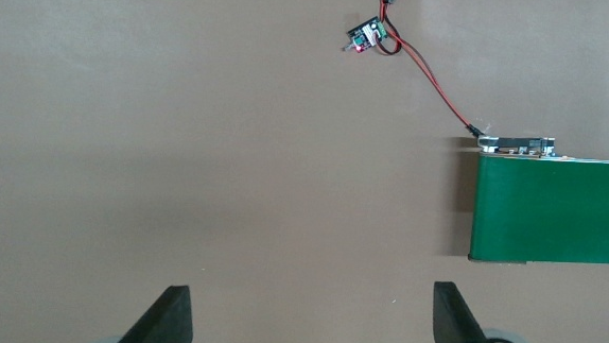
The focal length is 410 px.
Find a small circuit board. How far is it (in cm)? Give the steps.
Position in the image: (369, 32)
Endpoints: (344, 48), (383, 26)
Size in the image = √((383 - 344)² + (48 - 26)²) = 45 px
True size ≈ 6.4 cm
Depth = focal length · true size / size in the image = 410 · 6.4 / 45 = 58.3 cm
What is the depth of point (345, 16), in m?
0.601
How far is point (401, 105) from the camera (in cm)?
62.1
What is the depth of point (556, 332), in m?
0.677
